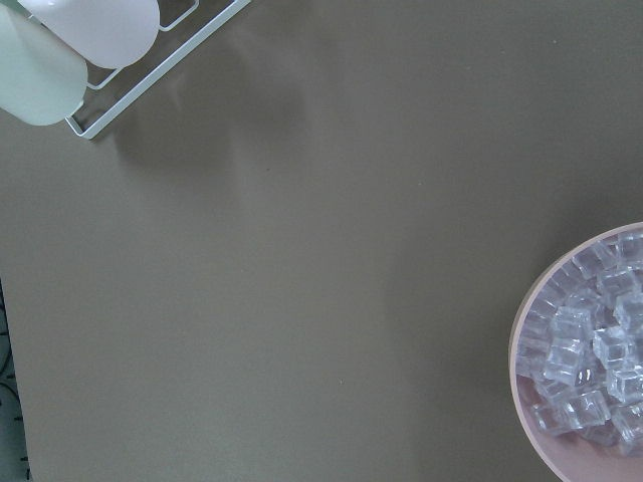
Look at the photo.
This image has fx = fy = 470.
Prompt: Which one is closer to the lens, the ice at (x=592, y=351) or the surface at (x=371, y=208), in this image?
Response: The ice at (x=592, y=351)

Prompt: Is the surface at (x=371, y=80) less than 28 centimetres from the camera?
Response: No

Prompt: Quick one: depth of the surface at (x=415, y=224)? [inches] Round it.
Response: 17 inches

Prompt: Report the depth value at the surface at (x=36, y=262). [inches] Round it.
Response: 19 inches

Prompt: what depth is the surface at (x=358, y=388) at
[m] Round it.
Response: 0.43 metres

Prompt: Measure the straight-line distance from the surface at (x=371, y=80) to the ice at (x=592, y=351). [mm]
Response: 287 millimetres

